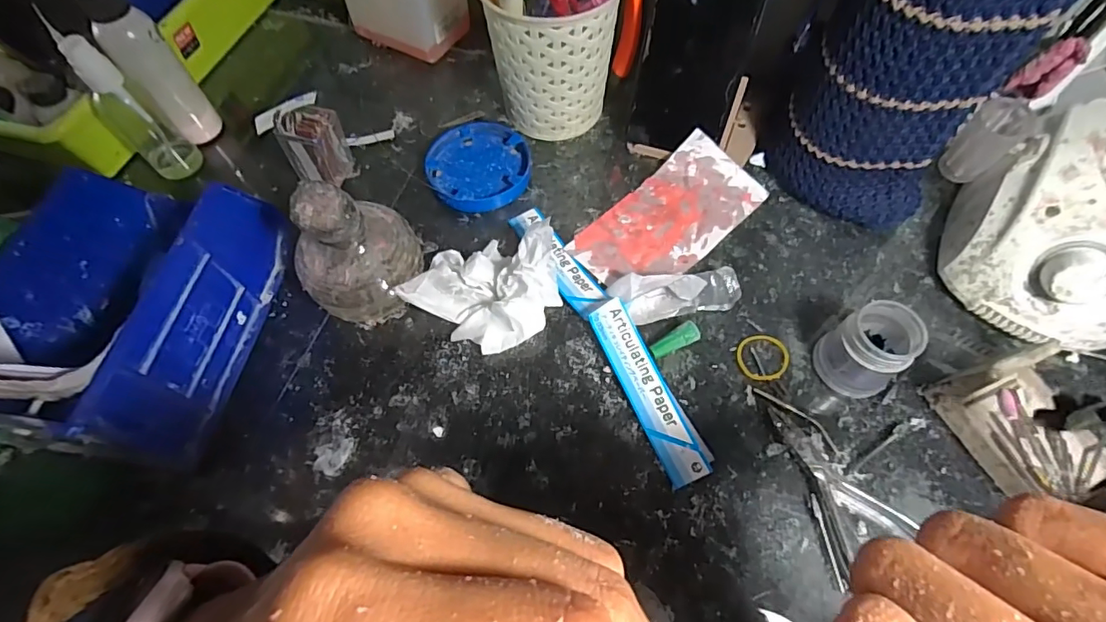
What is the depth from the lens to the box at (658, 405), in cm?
31.7
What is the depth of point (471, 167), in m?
0.407
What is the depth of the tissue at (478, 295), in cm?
34.7
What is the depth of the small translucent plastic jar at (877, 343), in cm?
30.9
